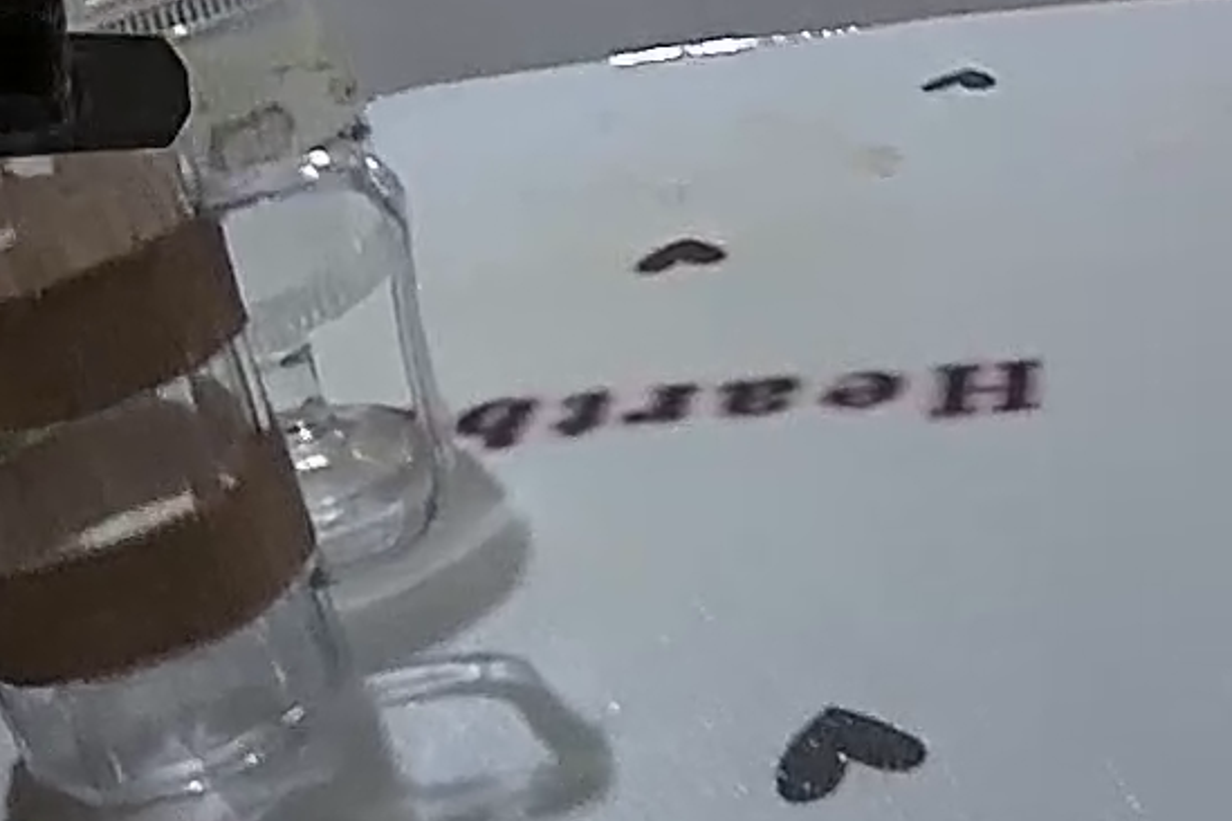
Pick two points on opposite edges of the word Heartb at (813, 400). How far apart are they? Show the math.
Actual size ≈ 14.9 cm
Endpoints: (456, 426), (1040, 384)
Size in pixels = sqrt((1040 - 456)^2 + (426 - 384)^2) = 586 px
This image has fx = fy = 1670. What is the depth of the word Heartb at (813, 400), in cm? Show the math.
Depth = focal length * actual size / size in pixels = 1670 * 14.9 / 586 = 42.5 cm
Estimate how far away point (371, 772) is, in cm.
30.5
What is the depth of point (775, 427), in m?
0.392
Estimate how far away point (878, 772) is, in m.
0.275
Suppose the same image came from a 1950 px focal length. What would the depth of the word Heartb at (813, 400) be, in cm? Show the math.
Depth = focal length * actual size / size in pixels = 1950 * 14.9 / 586 = 49.6 cm
